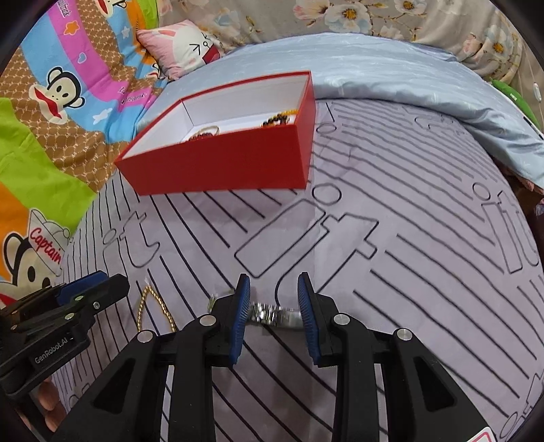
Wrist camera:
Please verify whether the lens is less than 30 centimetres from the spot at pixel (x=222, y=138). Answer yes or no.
Yes.
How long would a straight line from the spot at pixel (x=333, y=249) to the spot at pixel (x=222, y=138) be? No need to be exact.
About 12 centimetres.
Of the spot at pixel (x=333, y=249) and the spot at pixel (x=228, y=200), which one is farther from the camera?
The spot at pixel (x=228, y=200).
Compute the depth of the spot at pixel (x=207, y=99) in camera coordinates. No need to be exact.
About 29 centimetres.
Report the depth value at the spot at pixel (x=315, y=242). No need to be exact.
About 15 centimetres.
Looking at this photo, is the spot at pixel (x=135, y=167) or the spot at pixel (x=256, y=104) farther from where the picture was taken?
The spot at pixel (x=256, y=104).
